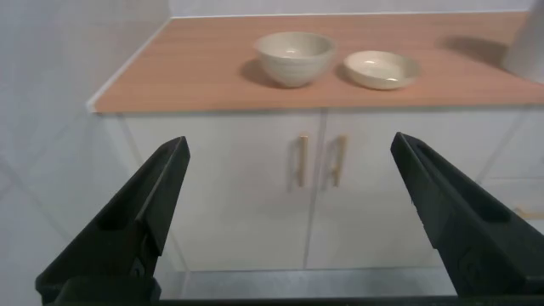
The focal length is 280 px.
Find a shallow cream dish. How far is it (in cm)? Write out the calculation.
Location: (381, 69)
Edge pixels: (343, 67), (416, 73)
Size in the image = √((416 - 343)² + (73 - 67)²) = 73 px
True size ≈ 14.6 cm
Depth = focal length × true size / size in the image = 280 × 14.6 / 73 = 56.0 cm
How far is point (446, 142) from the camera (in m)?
0.56
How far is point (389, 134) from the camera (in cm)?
54.5
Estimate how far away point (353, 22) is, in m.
0.82
